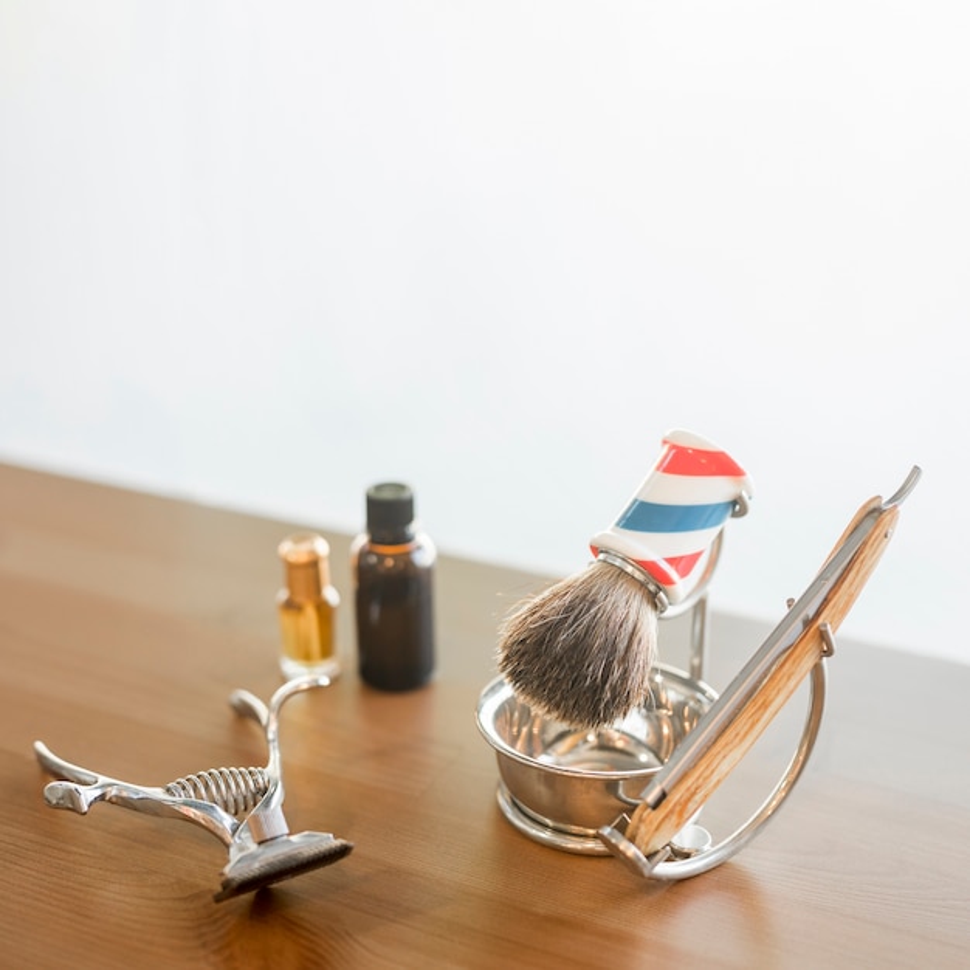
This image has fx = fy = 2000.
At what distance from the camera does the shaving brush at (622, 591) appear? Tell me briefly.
Close to 65.4 cm.
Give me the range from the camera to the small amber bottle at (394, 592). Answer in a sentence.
I'd say 77.0 cm.
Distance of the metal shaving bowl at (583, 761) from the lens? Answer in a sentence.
It's 71.3 cm away.
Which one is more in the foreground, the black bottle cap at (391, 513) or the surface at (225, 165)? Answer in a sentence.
The black bottle cap at (391, 513) is nearer.
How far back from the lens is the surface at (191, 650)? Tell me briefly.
Maybe 80.9 cm.
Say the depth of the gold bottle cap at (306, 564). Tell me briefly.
Approximately 78.5 cm.
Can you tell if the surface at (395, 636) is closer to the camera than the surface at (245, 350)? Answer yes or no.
Yes
